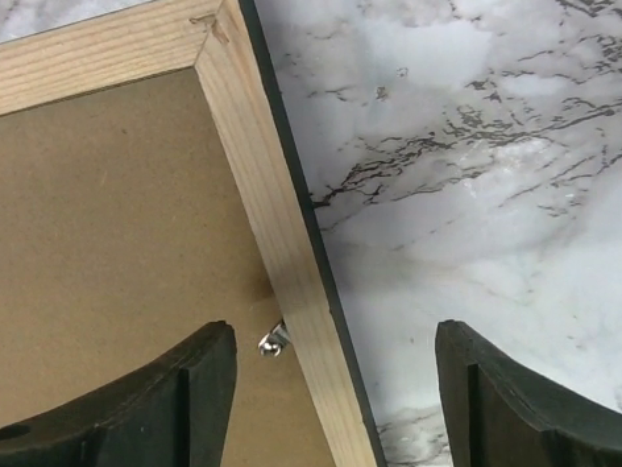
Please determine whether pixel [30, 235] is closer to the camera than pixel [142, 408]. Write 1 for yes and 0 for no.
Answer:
0
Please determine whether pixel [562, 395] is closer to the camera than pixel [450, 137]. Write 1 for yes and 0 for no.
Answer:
1
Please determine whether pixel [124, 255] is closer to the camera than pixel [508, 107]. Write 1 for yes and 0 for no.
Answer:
0
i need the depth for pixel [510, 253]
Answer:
That's 16.5 centimeters.
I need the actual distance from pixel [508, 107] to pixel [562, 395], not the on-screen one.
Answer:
I get 9.0 centimeters.
